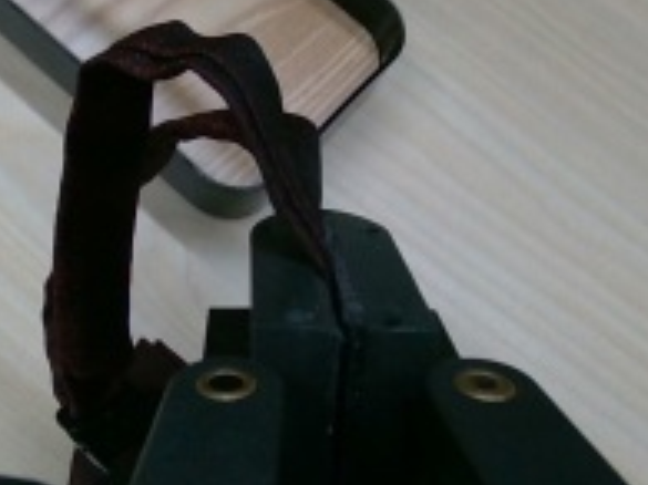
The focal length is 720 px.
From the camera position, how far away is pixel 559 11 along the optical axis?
0.323 metres

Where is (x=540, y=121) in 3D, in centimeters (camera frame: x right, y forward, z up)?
(8.7, 30.1, 4.9)

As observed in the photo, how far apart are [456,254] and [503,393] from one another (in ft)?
0.654

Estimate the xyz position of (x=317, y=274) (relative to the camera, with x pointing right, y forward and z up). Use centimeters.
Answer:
(-0.1, 9.5, -0.4)

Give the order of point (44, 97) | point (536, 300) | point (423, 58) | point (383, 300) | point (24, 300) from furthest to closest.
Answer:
point (423, 58), point (536, 300), point (44, 97), point (24, 300), point (383, 300)

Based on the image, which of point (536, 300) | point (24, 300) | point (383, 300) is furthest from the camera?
point (536, 300)

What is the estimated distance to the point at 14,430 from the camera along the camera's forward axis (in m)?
0.214

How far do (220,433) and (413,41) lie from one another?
257mm

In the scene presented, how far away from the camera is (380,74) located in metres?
0.261

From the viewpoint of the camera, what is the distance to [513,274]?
0.906ft

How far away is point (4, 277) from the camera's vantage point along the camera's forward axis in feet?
0.743

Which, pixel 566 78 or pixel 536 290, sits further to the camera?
pixel 566 78

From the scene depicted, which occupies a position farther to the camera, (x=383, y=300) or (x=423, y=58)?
(x=423, y=58)

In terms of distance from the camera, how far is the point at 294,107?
26.5cm

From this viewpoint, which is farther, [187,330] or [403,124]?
[403,124]

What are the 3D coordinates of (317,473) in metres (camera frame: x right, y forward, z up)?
(-0.001, 0.085, -0.027)

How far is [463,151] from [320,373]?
217mm

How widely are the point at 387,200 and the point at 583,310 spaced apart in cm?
8.4

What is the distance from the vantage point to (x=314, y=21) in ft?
0.913

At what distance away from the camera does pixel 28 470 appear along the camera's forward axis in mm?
212

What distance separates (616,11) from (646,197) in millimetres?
89

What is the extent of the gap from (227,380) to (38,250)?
0.178 meters

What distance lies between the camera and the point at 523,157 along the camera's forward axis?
0.294 metres
